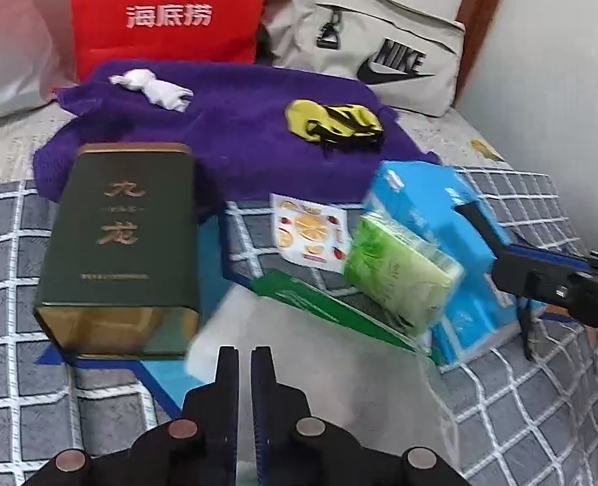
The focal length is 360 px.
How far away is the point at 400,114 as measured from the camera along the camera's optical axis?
501 mm

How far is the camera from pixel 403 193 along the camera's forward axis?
10.35 inches

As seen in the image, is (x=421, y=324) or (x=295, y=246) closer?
(x=421, y=324)

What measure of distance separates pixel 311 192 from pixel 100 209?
17.1 centimetres

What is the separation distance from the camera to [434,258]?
207mm

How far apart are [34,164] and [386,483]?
25.1 centimetres

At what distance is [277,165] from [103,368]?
184 millimetres

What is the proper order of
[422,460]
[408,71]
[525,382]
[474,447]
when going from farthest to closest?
[408,71]
[525,382]
[474,447]
[422,460]

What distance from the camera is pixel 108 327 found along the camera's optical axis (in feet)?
0.484

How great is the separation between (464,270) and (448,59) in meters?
0.444

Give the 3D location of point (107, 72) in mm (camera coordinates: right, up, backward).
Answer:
(-199, 192, -320)

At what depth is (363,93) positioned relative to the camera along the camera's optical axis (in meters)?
0.435

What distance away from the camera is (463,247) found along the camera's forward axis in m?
0.232

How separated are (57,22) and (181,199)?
345mm

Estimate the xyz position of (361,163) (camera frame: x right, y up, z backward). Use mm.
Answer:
(65, 81, -359)

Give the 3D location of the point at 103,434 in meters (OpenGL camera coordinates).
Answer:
(-0.096, -0.097, -0.143)

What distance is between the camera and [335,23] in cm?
41.4

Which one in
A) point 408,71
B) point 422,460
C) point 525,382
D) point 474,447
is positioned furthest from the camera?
point 408,71

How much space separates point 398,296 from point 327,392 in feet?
0.303

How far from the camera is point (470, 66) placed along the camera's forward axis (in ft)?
2.207

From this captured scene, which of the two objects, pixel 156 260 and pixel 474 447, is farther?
pixel 474 447

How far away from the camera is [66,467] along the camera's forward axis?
0.051 metres

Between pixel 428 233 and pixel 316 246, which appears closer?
pixel 428 233
